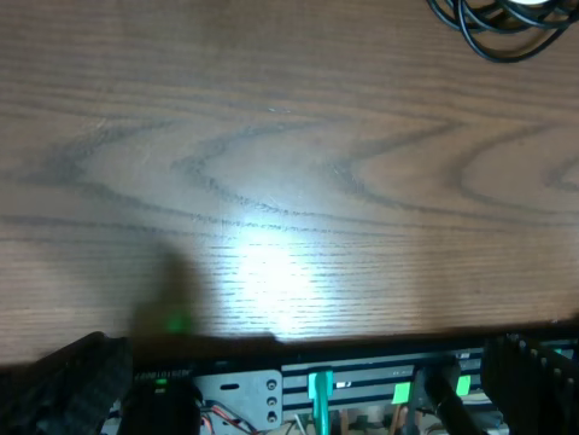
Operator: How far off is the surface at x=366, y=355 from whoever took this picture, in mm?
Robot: 357 mm
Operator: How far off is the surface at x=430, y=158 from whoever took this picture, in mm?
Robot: 310 mm
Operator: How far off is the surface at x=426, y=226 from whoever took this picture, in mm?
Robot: 332 mm
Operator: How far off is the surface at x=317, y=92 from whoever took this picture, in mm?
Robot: 282 mm
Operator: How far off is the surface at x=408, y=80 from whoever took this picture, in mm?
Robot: 286 mm
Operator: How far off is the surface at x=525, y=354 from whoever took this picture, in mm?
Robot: 83 mm
